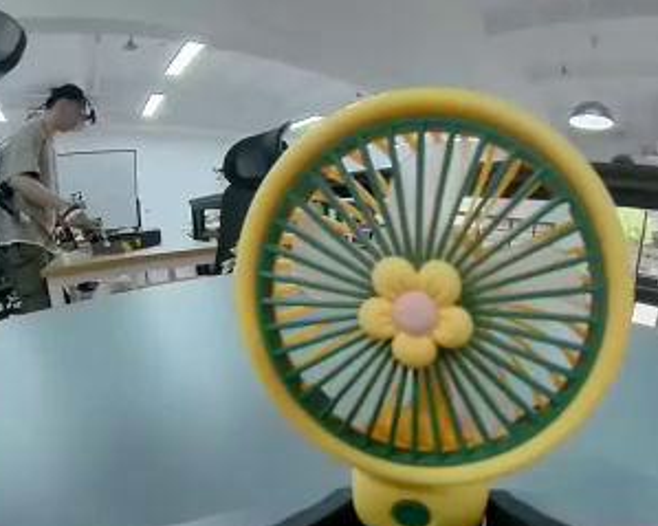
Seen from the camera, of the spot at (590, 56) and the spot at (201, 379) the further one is the spot at (590, 56).
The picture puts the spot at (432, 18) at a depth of 308 centimetres.
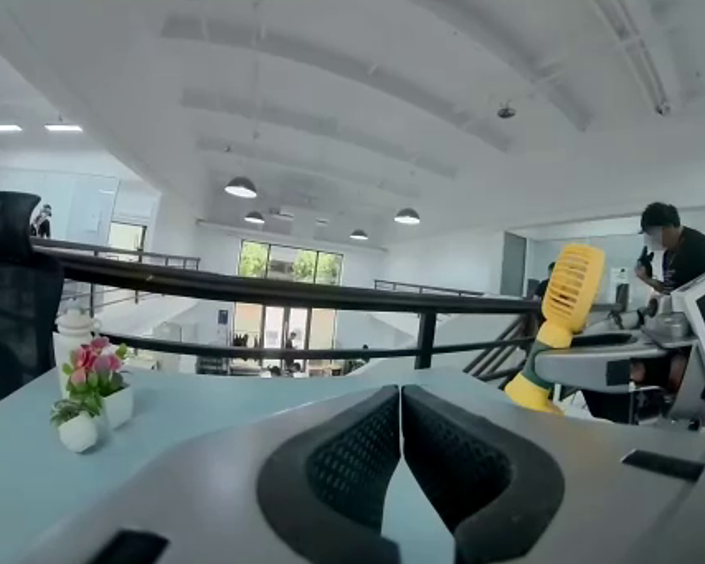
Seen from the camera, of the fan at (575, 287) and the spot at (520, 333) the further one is the spot at (520, 333).
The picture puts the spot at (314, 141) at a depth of 405 centimetres.
